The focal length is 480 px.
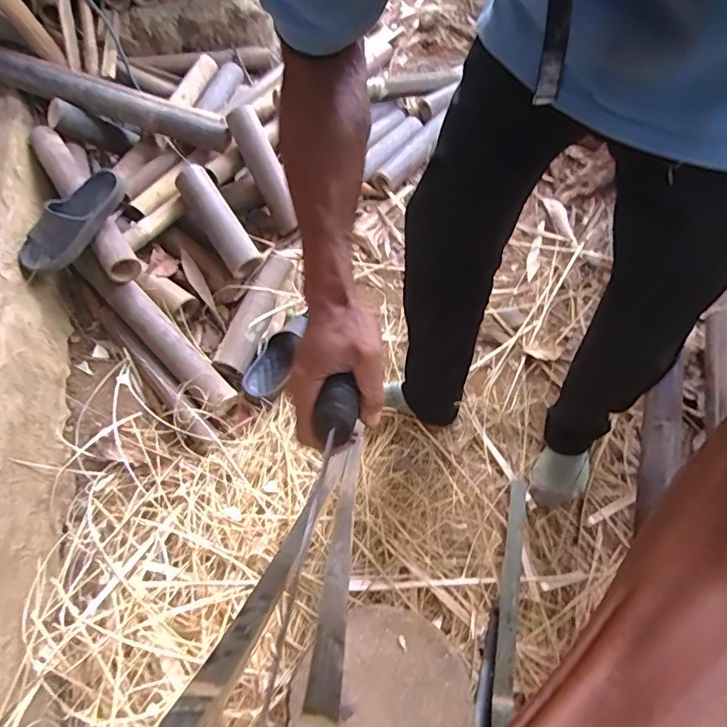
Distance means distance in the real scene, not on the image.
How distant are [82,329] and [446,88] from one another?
1303 mm

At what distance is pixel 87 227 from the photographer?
101.5cm

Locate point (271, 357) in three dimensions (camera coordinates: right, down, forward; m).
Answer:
(-0.202, -0.013, 1.062)

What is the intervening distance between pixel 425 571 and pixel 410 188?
3.285 ft

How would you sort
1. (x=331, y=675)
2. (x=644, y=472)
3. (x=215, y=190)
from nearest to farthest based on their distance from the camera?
(x=331, y=675), (x=644, y=472), (x=215, y=190)

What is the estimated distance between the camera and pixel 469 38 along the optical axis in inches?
69.07

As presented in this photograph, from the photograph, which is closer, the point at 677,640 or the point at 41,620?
the point at 677,640

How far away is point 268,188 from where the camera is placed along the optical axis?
125.8 centimetres

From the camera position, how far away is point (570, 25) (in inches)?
18.28

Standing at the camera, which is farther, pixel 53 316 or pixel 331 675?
pixel 53 316

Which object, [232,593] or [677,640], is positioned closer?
[677,640]

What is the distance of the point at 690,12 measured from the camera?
1.264 feet

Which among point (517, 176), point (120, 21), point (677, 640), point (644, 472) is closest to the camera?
point (677, 640)

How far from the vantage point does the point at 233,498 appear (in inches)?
36.87

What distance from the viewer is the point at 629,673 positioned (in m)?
0.143

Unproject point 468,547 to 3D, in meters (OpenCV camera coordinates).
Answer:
(0.196, 0.344, 0.900)

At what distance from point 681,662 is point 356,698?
0.615 meters

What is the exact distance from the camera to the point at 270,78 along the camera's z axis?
4.854 ft

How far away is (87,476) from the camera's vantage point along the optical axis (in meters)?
0.939

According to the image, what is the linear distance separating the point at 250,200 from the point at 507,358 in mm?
812

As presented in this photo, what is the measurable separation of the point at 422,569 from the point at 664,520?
0.755 m

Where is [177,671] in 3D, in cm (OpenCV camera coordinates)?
(-29.3, 48.5, 75.8)

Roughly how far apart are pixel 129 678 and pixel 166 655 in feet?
0.184
